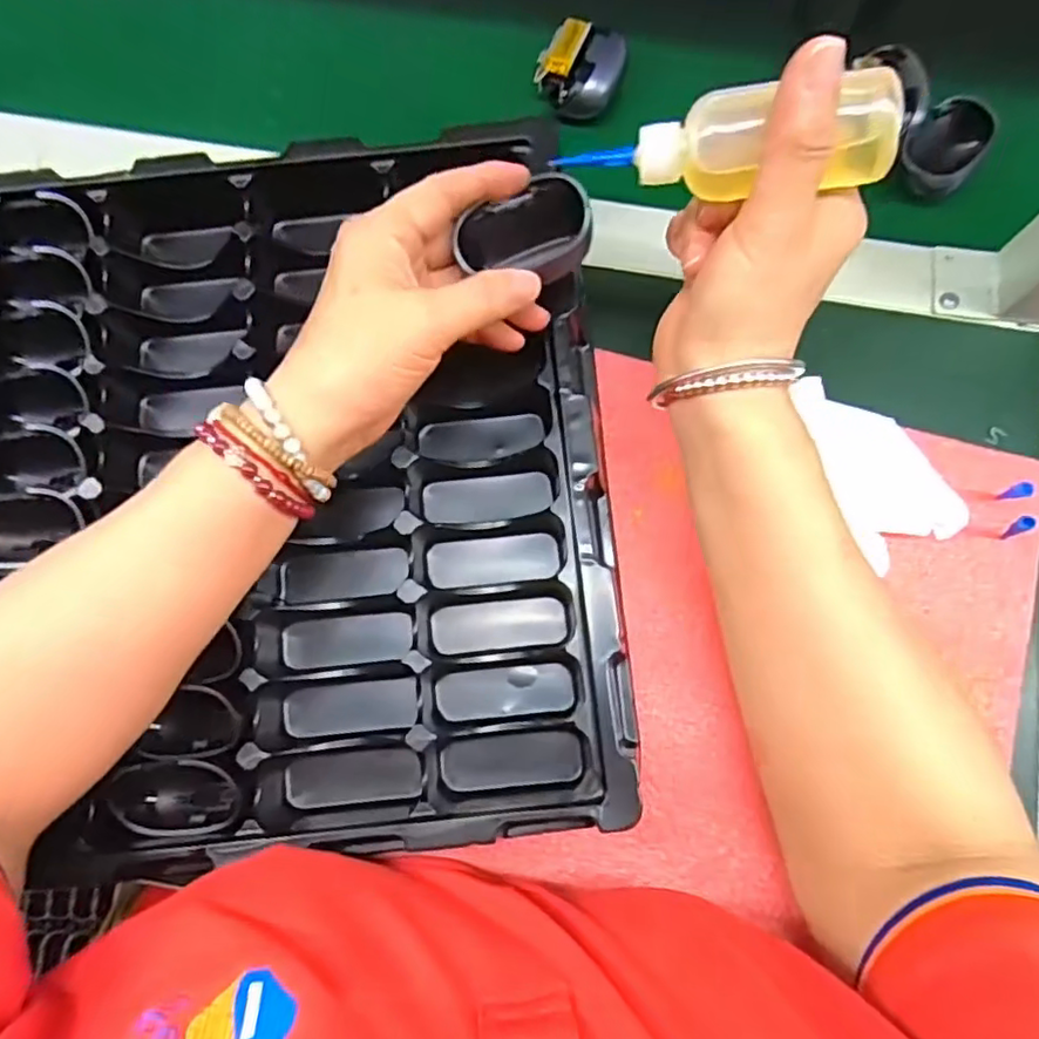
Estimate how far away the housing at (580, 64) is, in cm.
39.6
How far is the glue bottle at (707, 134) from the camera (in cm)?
24.8
